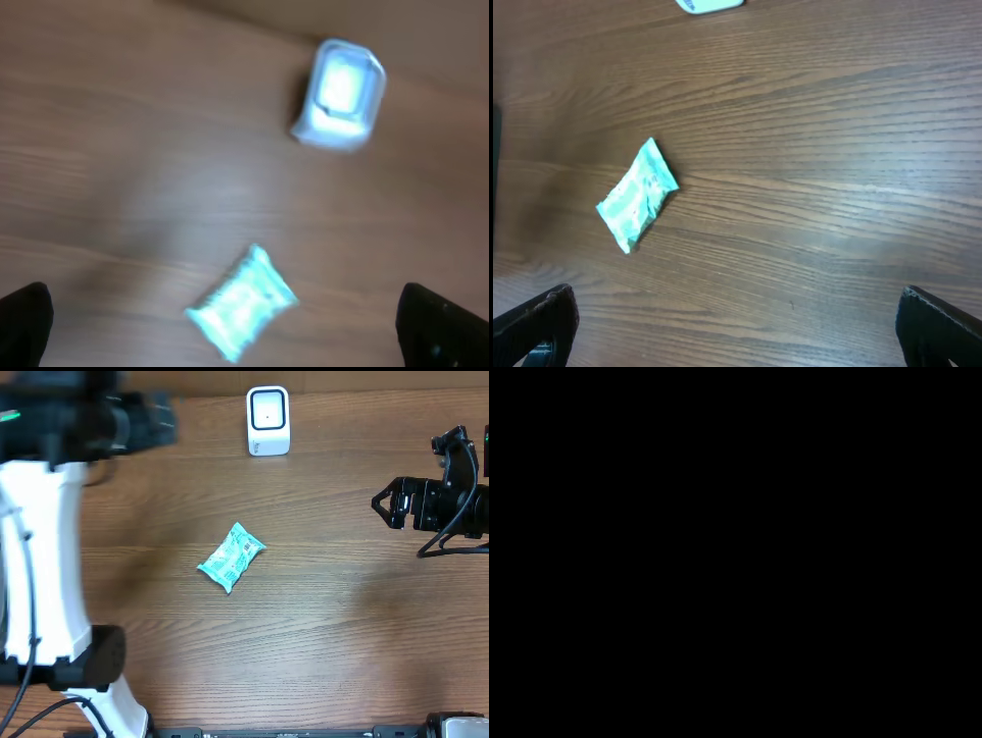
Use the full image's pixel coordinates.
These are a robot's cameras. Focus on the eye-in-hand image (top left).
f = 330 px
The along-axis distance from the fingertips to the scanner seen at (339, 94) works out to 0.39 metres.
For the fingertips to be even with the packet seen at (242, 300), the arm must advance 0.25 metres.
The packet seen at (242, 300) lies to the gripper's right.
